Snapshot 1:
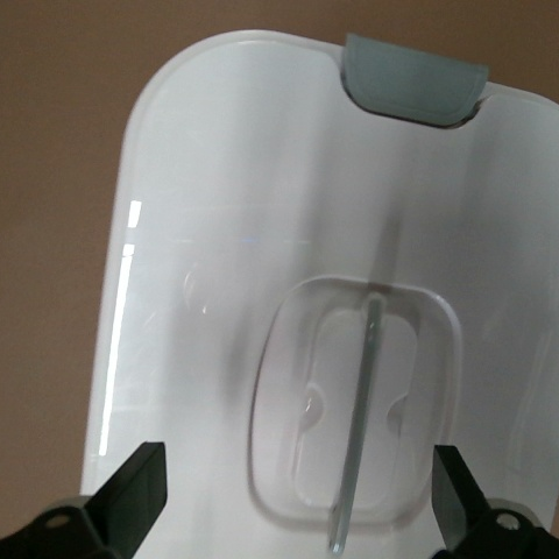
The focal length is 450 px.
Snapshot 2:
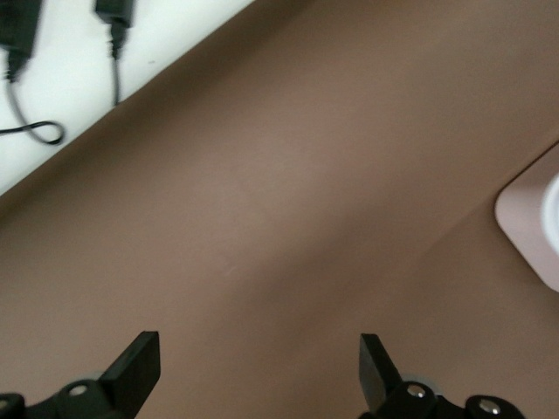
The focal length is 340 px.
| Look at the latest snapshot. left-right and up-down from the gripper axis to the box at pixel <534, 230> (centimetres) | 32.3 to the right, 1.9 up |
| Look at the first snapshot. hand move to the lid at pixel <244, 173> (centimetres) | 2.8 to the left, 10.8 up, 4.9 forward |
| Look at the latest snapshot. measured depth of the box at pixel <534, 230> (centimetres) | 41.6 |
